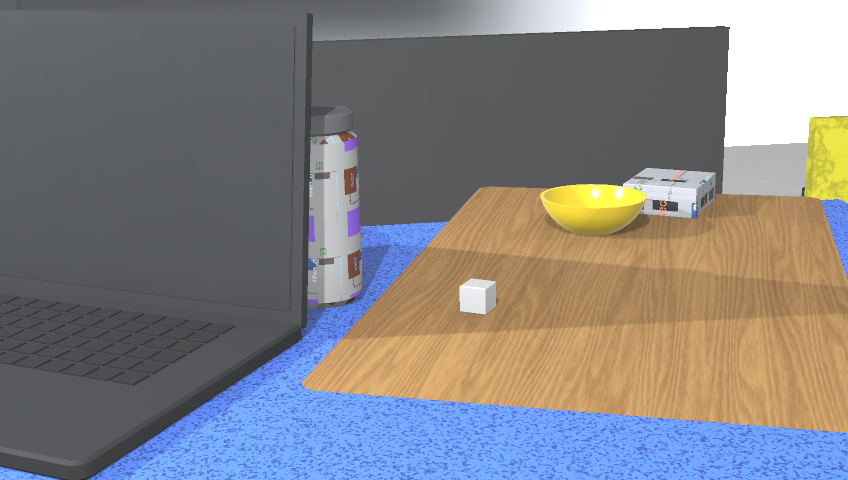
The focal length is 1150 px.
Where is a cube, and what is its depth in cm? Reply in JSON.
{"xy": [477, 296], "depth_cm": 83.0}
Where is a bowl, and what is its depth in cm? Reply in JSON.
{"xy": [593, 216], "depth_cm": 100.8}
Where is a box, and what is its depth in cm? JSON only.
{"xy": [674, 191], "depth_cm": 108.6}
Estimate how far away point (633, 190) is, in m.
1.07
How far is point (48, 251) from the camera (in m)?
0.87
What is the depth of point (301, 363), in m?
0.75
